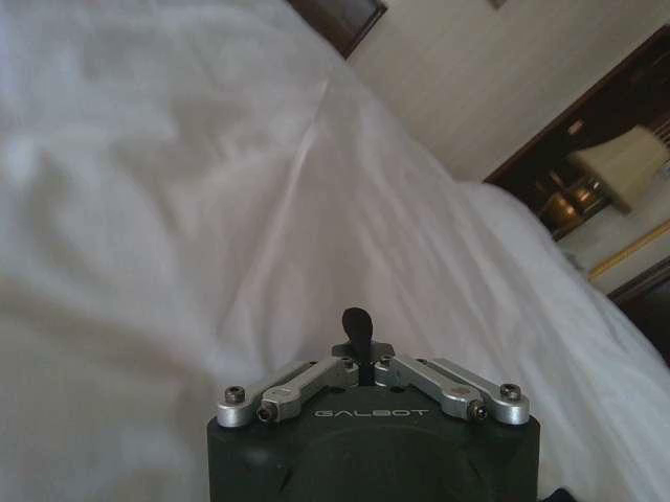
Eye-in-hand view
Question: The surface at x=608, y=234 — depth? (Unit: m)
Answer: Roughly 2.261 meters.

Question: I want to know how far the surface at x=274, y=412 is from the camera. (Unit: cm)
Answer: Roughly 12.2 centimeters.

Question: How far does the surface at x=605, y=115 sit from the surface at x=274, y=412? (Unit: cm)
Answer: Roughly 376.7 centimeters.

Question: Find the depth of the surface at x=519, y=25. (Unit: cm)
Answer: Roughly 293.9 centimeters.

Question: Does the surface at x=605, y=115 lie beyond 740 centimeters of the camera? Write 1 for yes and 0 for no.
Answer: 0

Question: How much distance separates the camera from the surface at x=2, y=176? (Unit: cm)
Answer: Roughly 17.3 centimeters.

